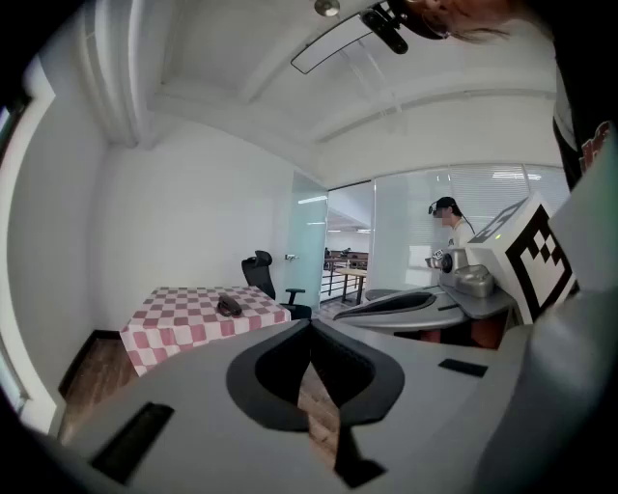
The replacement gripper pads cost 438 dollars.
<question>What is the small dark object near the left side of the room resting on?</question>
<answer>The table with the checkered cloth</answer>
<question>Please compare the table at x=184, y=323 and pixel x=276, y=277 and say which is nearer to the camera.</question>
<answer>The table at x=184, y=323 is in front.</answer>
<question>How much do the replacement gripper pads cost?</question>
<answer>438 dollars</answer>
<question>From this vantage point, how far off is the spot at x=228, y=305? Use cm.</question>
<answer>Depth: 68 cm.</answer>
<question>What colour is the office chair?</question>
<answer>The office chair is black.</answer>
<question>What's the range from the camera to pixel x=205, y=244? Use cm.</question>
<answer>141 cm, roughly.</answer>
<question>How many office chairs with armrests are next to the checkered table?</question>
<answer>One</answer>
